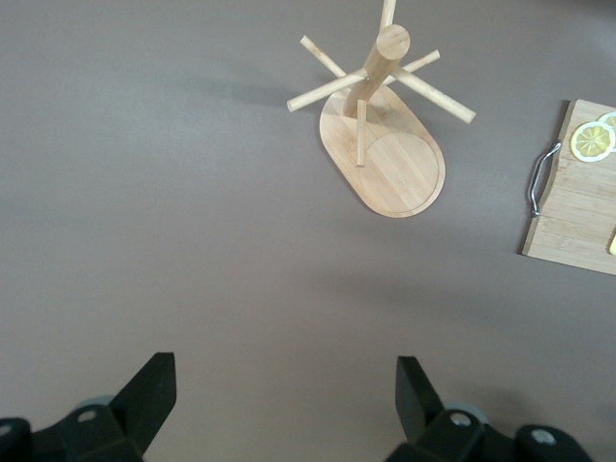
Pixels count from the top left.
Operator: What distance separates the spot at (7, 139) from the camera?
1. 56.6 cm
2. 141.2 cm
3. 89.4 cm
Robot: 1
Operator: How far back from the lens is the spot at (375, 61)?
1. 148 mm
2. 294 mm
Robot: 2
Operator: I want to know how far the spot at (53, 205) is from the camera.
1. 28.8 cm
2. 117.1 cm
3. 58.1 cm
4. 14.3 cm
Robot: 3
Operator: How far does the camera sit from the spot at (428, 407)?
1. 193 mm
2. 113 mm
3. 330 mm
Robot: 2
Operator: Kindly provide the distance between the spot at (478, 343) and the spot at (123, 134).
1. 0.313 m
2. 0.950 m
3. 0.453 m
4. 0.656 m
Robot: 4
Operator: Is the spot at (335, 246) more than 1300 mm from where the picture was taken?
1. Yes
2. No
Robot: 2
